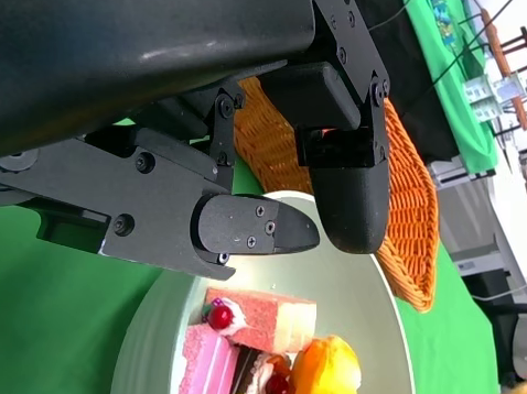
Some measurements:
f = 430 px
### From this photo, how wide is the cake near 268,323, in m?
0.032 meters.

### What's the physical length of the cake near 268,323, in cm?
6.6 centimeters.

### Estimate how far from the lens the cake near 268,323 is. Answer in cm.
25.7 centimeters.

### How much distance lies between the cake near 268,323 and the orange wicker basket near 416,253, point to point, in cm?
24.0 centimeters.

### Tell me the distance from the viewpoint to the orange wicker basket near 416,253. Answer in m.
0.458 meters.

